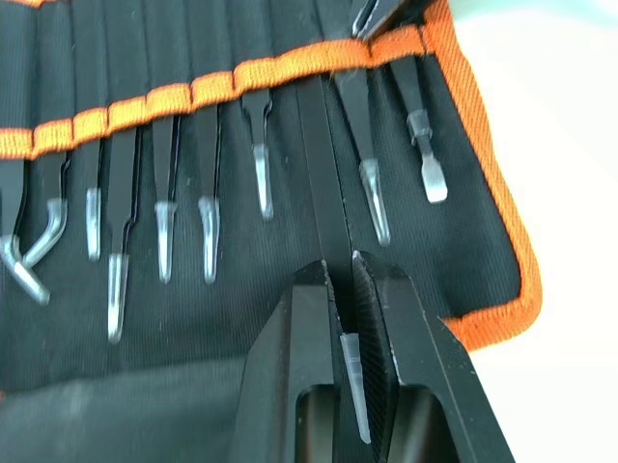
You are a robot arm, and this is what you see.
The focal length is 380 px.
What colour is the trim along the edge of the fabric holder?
Orange
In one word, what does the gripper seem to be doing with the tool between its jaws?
Grasping
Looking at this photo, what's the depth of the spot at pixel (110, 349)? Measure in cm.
11.5
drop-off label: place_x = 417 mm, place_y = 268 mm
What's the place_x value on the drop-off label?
The place_x value is 417 mm.
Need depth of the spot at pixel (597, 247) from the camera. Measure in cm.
10.6
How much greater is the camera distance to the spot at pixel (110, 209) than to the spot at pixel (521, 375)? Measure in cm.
2.1
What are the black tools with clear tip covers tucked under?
They are tucked under the stitched strap running across the dark fabric.
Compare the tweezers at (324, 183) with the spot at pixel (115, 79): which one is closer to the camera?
tweezers at (324, 183)
